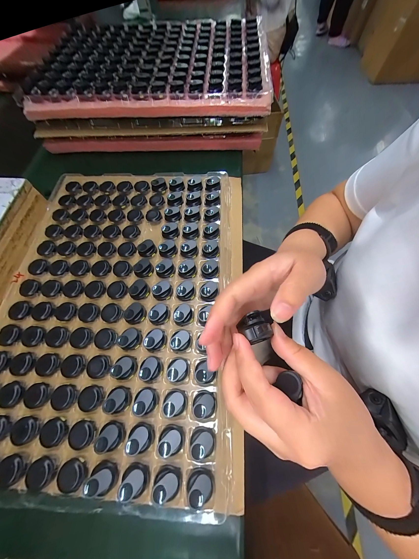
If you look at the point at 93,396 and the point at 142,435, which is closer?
the point at 142,435

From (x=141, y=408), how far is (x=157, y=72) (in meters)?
0.569

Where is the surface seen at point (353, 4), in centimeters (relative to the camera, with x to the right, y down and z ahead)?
(113.8, -218.0, 154.8)

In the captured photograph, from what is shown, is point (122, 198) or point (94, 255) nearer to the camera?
point (94, 255)

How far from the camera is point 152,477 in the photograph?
215mm

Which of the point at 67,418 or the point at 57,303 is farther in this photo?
the point at 57,303

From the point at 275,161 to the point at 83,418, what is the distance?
1.684 metres

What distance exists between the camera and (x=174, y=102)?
14.30 inches

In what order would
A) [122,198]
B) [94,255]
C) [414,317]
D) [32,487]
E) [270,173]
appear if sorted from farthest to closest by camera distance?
1. [270,173]
2. [122,198]
3. [94,255]
4. [32,487]
5. [414,317]

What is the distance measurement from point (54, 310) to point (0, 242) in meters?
0.140

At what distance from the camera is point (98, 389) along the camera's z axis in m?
0.254

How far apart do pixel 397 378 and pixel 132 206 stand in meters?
0.442

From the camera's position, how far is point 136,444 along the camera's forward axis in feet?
0.722

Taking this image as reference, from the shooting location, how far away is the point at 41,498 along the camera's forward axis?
0.705 ft

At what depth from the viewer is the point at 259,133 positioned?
0.409 meters

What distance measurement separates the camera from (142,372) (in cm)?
24.8

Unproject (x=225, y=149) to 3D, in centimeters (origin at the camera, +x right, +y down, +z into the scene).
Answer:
(3.7, -29.6, 44.5)

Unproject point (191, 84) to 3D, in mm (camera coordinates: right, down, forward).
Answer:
(-33, -359, 361)

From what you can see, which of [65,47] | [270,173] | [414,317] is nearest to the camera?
[414,317]

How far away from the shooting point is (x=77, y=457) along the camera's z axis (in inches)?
8.96

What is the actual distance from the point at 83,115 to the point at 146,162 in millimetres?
136

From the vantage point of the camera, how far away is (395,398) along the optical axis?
0.614 feet

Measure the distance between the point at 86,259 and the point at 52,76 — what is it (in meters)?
0.424
